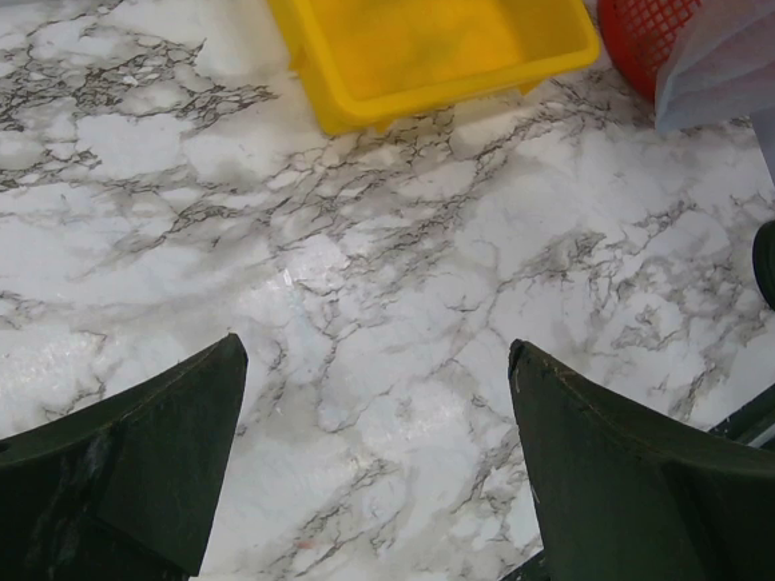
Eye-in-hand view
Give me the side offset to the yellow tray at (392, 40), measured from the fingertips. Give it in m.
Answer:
0.005 meters right.
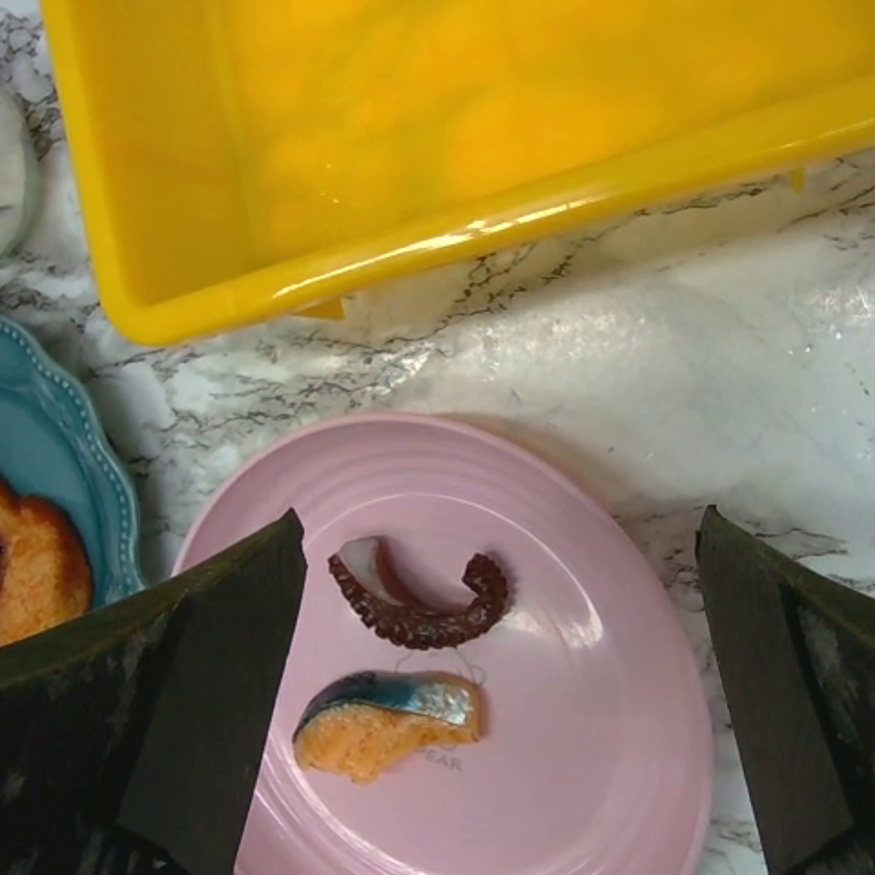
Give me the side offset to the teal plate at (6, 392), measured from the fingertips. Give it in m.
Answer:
0.215 meters left.
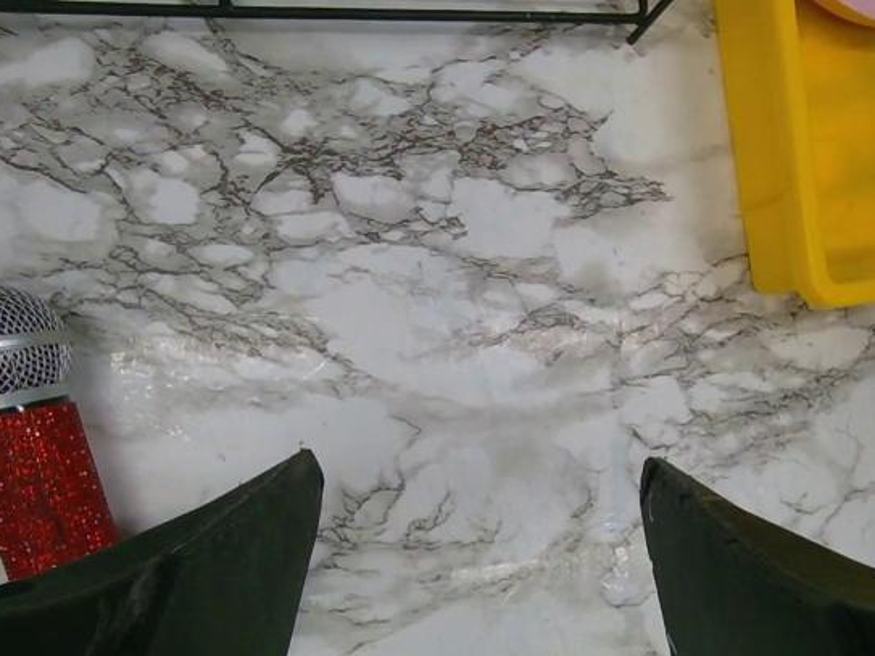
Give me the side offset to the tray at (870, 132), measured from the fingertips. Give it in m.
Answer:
0.242 meters right.
